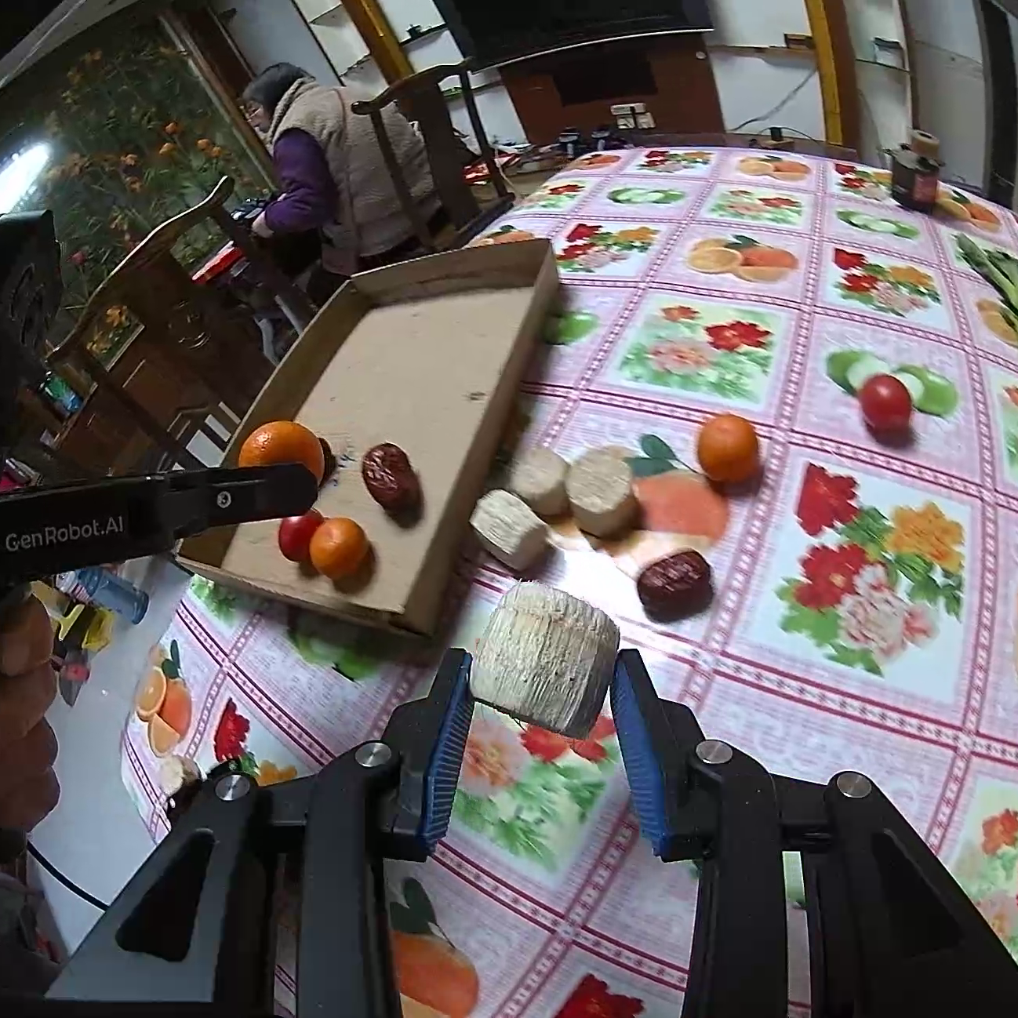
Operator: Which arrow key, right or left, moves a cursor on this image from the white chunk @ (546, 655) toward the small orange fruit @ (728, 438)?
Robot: right
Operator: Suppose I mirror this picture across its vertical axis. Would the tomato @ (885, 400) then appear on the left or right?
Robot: left
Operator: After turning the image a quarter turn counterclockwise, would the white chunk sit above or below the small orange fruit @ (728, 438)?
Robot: below
